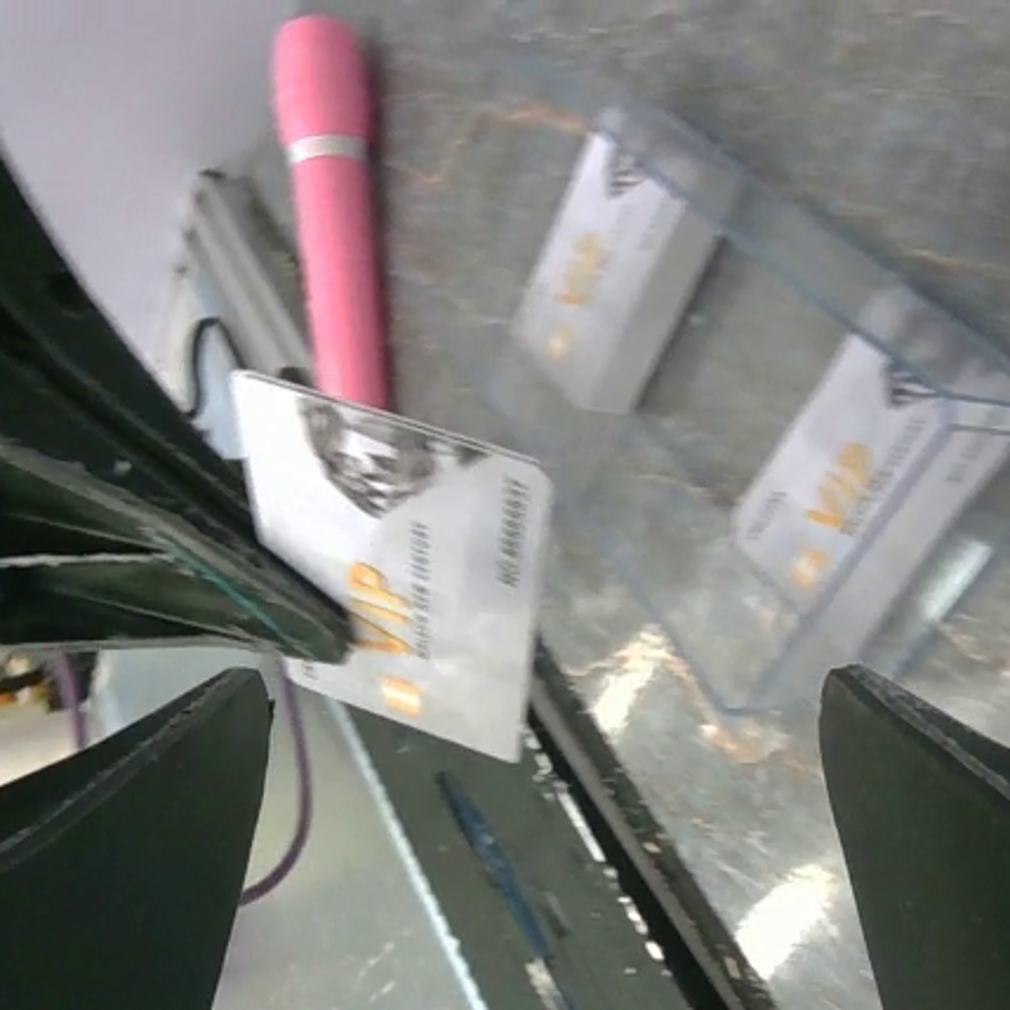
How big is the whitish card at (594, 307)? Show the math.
True size ≈ 7.7 cm
Edges: (556, 384), (658, 180)
Apparent size = √((658 - 556)² + (384 - 180)²) = 228 px
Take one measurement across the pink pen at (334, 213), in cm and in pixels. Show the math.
True size ≈ 4.0 cm
Edges: (295, 217), (377, 209)
Apparent size = √((377 - 295)² + (217 - 209)²) = 82 px
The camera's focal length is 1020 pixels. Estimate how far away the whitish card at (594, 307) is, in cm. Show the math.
Distance = focal length · true size / apparent size = 1020 · 7.7 / 228 = 34.4 cm
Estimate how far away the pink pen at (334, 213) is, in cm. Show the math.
Distance = focal length · true size / apparent size = 1020 · 4.0 / 82 = 49.8 cm
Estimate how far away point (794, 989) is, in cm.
31.7
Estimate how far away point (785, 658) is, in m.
0.315
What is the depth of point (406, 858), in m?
0.498
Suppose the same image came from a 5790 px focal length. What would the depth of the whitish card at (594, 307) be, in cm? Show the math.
Distance = focal length · true size / apparent size = 5790 · 7.7 / 228 = 195.5 cm
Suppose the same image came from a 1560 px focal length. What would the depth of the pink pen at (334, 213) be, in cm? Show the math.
Distance = focal length · true size / apparent size = 1560 · 4.0 / 82 = 76.1 cm
